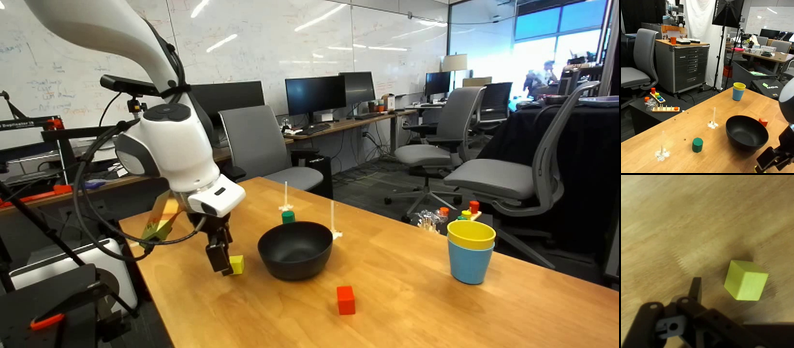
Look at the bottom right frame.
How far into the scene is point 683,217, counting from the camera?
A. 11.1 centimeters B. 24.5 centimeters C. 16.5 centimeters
C
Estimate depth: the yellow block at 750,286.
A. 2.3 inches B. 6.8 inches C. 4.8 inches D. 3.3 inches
B
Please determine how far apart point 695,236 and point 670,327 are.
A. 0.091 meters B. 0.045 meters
A
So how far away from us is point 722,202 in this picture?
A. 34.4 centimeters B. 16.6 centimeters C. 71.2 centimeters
B
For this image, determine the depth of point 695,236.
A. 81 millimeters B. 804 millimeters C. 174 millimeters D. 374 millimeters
C
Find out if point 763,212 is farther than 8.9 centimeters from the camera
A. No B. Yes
B
